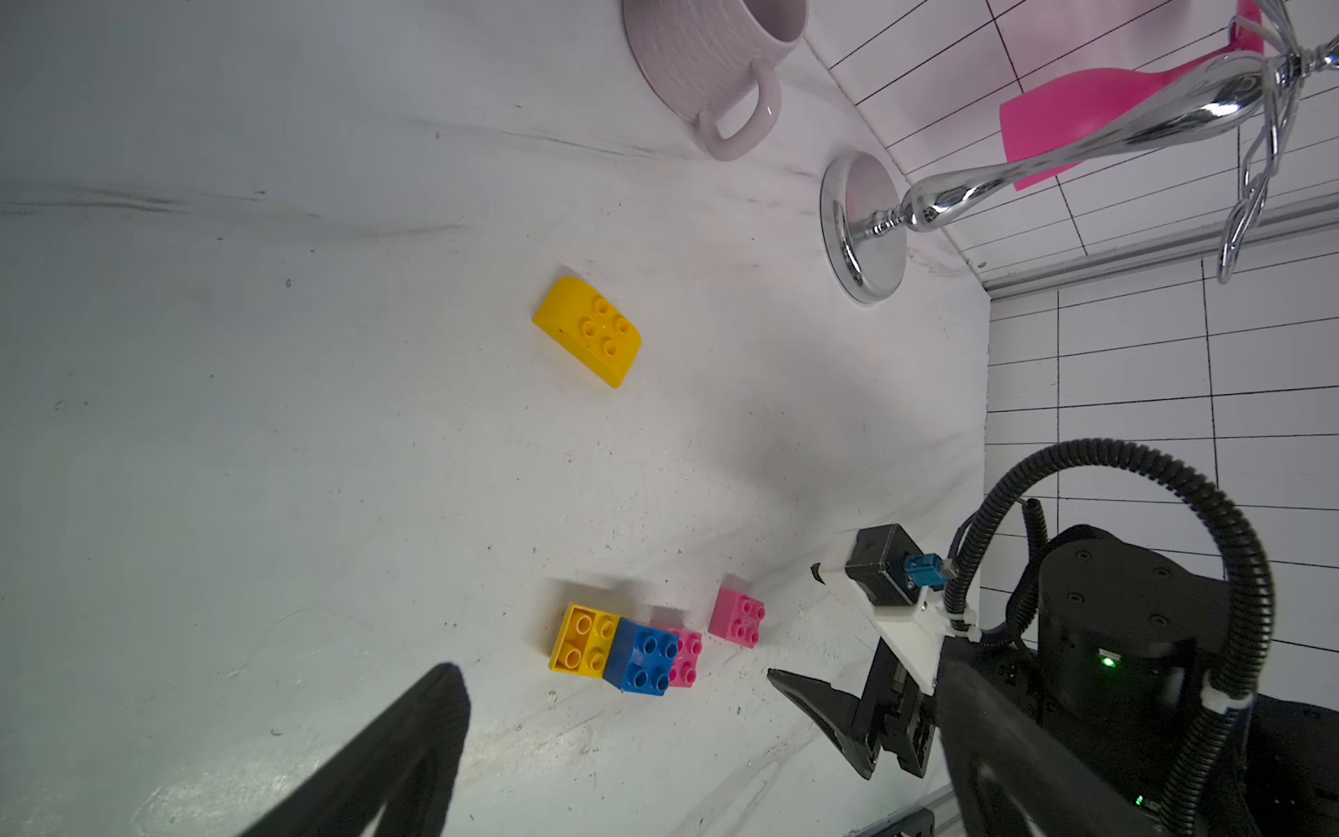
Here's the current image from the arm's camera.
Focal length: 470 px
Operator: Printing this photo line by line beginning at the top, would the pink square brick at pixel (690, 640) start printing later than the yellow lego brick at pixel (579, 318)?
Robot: Yes.
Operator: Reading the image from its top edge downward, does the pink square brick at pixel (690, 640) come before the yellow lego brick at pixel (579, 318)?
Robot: No.
